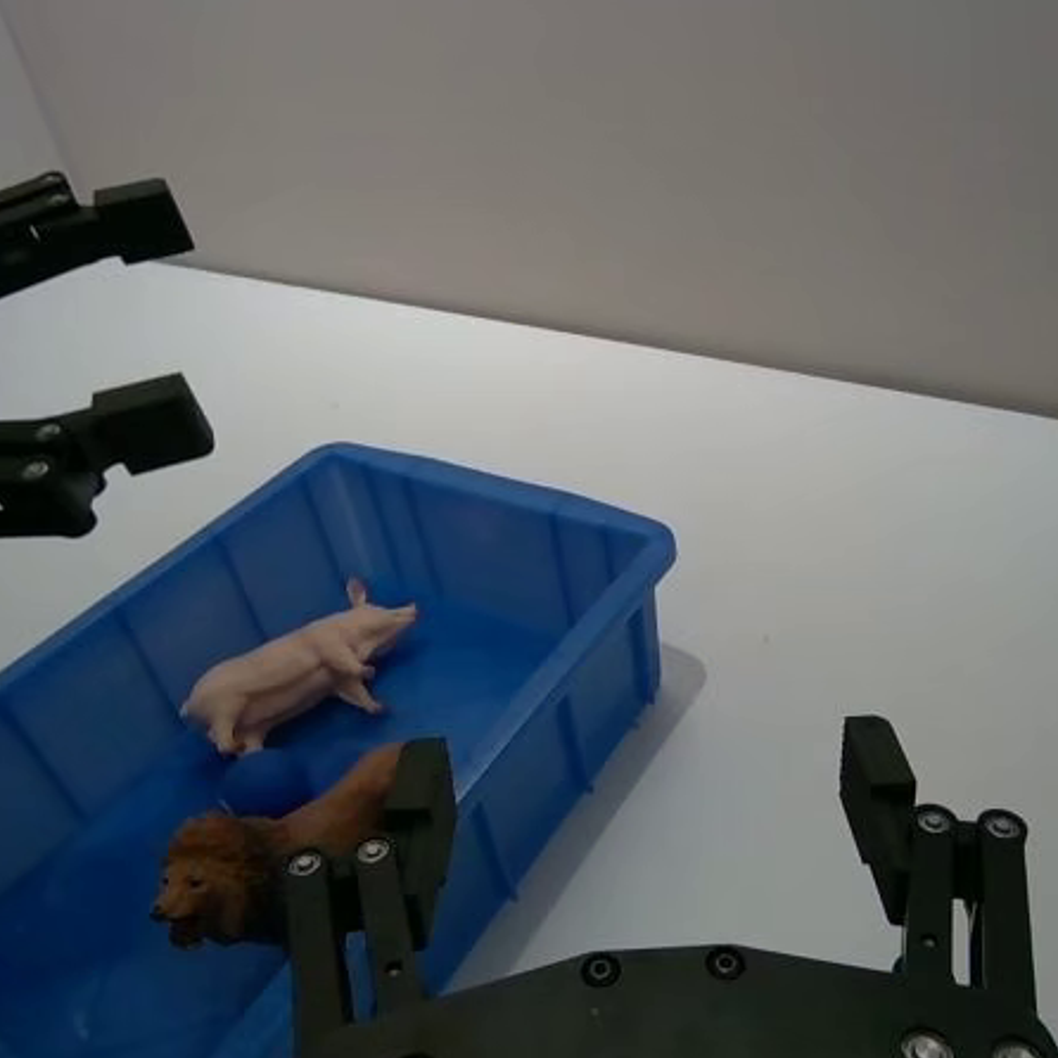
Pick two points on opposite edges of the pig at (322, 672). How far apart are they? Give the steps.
Real size: about 9.0 cm
Edges: (210, 740), (416, 617)
Size in pixels = sqrt((416 - 210)^2 + (740 - 617)^2) = 240 px
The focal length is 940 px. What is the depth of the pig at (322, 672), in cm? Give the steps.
Distance from the camera = focal length * real size / size in pixels = 940 * 9.0 / 240 = 35.2 cm
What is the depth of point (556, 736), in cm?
30.4
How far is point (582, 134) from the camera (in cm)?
55.3
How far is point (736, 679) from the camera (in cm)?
37.3
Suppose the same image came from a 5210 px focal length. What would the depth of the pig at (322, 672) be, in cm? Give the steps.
Distance from the camera = focal length * real size / size in pixels = 5210 * 9.0 / 240 = 195.4 cm
